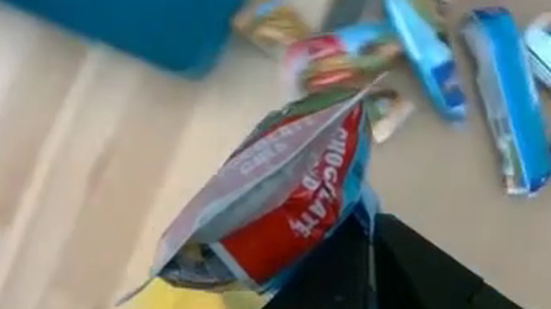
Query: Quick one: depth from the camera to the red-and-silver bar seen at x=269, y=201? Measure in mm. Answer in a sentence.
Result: In camera coordinates, the red-and-silver bar seen at x=269, y=201 has a depth of 87mm.
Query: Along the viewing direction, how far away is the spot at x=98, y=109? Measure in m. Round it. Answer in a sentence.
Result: The spot at x=98, y=109 lies at roughly 0.40m from the camera.
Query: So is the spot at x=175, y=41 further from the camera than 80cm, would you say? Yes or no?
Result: no
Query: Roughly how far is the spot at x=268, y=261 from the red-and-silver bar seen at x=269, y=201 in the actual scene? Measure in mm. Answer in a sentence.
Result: The 3D distance between the spot at x=268, y=261 and the red-and-silver bar seen at x=269, y=201 comes to 10mm.
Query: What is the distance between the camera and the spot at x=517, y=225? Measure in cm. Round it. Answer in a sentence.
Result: In this image, the depth of the spot at x=517, y=225 is roughly 37cm.
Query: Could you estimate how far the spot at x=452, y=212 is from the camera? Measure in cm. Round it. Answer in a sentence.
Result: The spot at x=452, y=212 lies at roughly 37cm from the camera.
